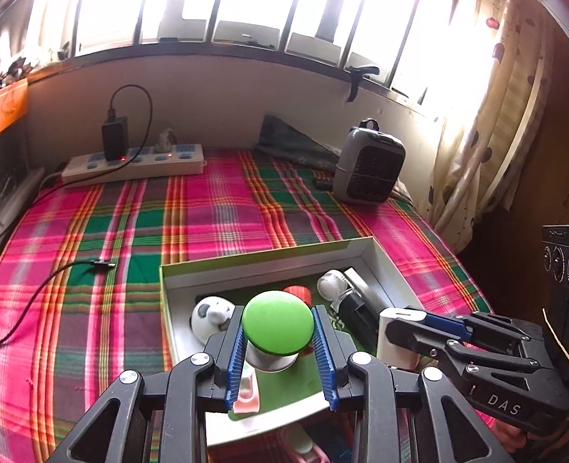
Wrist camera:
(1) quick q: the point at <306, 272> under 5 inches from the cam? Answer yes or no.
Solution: no
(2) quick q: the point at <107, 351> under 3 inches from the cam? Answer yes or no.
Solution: no
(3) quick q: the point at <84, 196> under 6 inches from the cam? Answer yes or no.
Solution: no
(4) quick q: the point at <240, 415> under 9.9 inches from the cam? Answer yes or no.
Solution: yes
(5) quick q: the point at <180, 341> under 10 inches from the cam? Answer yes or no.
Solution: yes
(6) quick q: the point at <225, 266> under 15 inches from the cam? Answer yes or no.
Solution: yes
